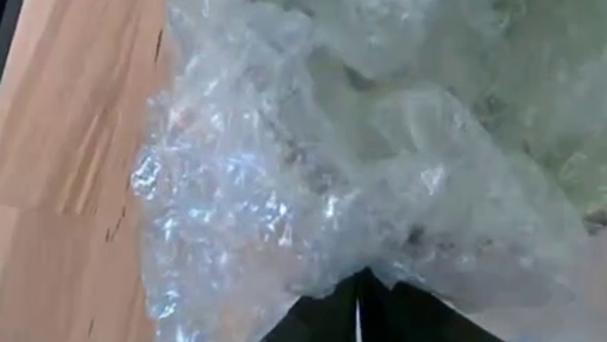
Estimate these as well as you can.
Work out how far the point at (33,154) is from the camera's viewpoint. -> 179 mm
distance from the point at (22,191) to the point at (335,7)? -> 142 mm
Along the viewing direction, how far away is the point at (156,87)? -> 186 mm
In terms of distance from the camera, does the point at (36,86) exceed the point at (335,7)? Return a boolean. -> true
